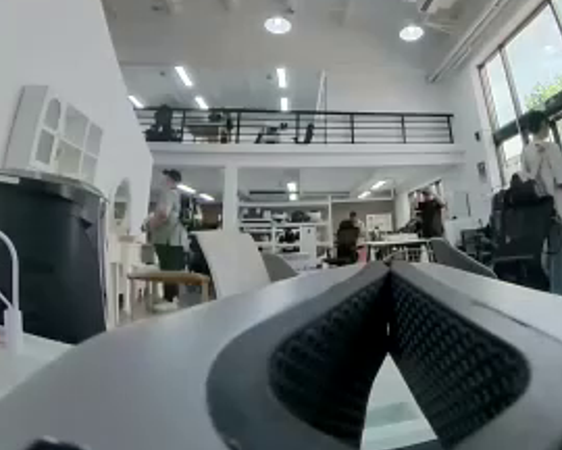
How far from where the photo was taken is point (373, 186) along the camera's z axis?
572.3cm

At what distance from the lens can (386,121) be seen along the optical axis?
5.25 m

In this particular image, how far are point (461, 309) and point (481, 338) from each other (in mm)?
10

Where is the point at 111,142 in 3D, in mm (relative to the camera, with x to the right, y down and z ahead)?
(-1801, -738, 3257)

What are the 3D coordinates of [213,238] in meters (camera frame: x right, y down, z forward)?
(-0.259, 0.055, 1.305)

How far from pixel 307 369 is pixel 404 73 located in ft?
20.36

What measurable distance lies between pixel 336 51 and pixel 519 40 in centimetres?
319.3

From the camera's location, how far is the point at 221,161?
5596mm

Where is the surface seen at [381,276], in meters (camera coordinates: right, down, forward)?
(0.032, 0.018, 0.105)

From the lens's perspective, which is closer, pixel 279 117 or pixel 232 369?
pixel 232 369

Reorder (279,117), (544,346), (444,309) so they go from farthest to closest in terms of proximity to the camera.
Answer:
(279,117) > (444,309) > (544,346)

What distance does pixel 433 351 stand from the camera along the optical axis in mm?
88

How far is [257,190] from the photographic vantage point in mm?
5931

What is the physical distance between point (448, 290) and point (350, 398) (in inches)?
1.87

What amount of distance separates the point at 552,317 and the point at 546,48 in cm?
488.7

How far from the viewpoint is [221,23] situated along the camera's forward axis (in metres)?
4.94

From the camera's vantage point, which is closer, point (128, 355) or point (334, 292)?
point (128, 355)

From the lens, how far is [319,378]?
0.294 ft

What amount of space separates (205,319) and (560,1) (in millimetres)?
4844

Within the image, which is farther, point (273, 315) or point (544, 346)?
point (273, 315)

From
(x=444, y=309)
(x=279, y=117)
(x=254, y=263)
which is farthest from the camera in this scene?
(x=279, y=117)

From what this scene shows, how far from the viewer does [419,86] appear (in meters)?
5.13

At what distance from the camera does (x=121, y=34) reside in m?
5.07
